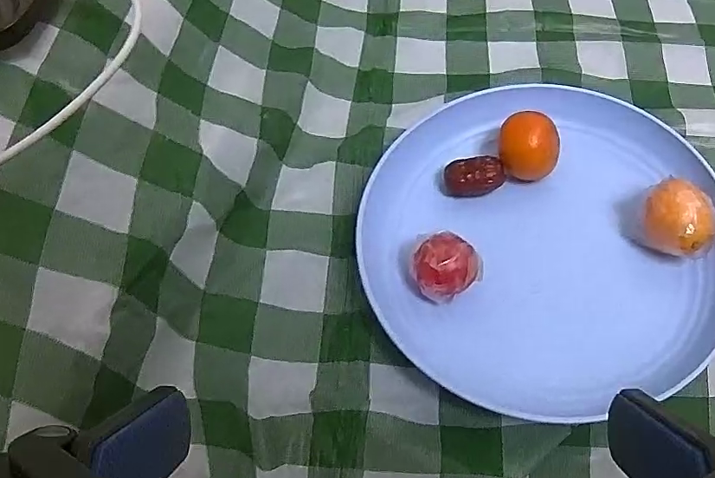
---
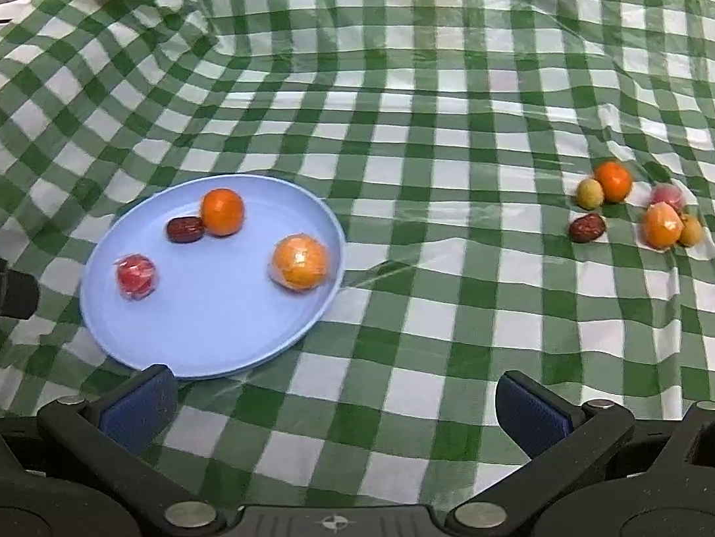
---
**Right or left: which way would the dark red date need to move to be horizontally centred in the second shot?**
Right.

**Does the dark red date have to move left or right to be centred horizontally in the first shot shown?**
Left.

